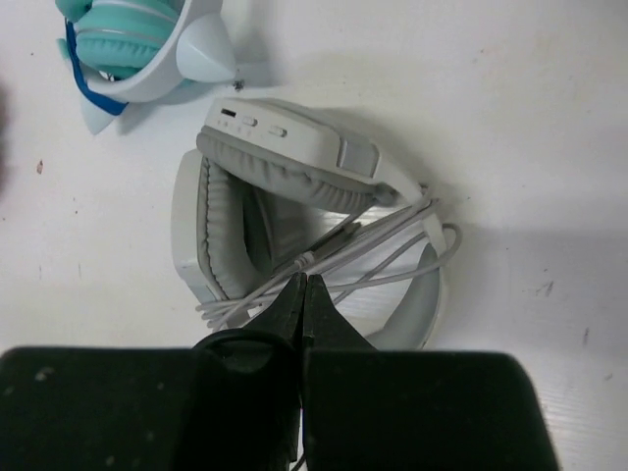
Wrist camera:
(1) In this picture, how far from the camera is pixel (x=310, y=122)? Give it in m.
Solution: 0.21 metres.
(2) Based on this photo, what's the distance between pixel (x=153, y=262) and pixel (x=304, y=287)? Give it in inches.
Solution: 11 inches.
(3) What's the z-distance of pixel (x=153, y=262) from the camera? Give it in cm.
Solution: 37 centimetres.
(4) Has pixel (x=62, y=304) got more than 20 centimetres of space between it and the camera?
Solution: Yes.
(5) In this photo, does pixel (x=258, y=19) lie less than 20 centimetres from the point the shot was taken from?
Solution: No.
